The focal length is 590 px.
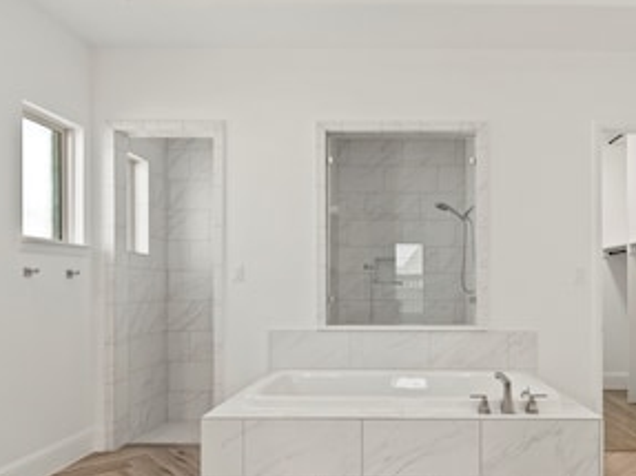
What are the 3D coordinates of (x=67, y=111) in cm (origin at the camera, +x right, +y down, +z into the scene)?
(-146, -74, 390)

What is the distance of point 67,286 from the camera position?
3752 mm

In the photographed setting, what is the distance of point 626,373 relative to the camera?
17.9ft

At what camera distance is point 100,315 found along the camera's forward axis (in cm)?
400

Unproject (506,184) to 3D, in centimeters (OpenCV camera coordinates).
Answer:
(125, -34, 378)

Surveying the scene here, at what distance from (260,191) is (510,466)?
2.40m

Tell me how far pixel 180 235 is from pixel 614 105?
11.1 ft

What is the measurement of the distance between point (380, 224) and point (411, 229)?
23cm

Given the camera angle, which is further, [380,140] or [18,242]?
[380,140]

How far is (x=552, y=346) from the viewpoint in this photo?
3617 mm

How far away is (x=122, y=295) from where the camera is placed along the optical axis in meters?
4.11

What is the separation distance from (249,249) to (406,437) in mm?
1934

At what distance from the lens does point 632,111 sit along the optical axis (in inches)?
144

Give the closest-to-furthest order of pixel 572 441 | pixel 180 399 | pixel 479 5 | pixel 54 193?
pixel 572 441 < pixel 479 5 < pixel 54 193 < pixel 180 399

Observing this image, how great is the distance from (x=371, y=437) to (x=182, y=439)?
2.08m

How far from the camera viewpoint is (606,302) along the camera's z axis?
5635mm

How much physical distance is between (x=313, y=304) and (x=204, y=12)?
5.98 ft

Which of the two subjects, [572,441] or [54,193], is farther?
[54,193]

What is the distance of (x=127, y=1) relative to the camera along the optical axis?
3490mm

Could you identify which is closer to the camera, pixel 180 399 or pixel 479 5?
pixel 479 5

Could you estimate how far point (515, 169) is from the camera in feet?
12.4

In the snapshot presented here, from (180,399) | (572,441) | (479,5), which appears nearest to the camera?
(572,441)

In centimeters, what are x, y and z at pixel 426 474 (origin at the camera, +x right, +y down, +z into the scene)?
(47, 101, 238)
